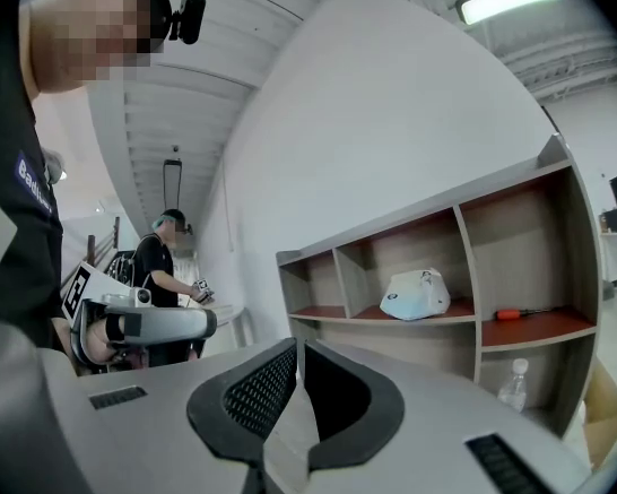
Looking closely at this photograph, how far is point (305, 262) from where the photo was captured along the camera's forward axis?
2.513ft

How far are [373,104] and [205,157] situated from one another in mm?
2125

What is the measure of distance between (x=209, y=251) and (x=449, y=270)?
274.5 cm

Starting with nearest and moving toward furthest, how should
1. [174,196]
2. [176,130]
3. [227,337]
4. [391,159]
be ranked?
[391,159] < [227,337] < [176,130] < [174,196]

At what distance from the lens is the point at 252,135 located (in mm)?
1168

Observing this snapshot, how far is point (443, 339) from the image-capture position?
1.196 feet

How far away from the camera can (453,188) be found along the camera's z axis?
1.142 feet

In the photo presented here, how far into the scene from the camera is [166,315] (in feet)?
0.344

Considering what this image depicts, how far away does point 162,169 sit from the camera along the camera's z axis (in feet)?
5.461

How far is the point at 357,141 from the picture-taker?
0.544 meters

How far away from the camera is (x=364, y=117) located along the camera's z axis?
511 millimetres

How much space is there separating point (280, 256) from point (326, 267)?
0.195 metres

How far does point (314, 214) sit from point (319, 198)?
0.227 feet

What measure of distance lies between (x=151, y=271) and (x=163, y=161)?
5.732 feet

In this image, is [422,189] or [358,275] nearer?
[422,189]

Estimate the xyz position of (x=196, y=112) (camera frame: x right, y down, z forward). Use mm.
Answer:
(-1086, -1345, 1235)

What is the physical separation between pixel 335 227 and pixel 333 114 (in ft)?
1.557

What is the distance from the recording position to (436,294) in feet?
0.929

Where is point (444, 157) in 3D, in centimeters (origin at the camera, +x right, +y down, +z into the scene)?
(35.8, -23.5, 35.5)

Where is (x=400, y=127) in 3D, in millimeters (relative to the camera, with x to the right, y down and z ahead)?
(283, -365, 429)

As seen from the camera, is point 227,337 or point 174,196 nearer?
point 227,337

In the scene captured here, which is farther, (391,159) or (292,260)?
(292,260)

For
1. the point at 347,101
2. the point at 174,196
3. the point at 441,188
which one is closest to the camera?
the point at 441,188
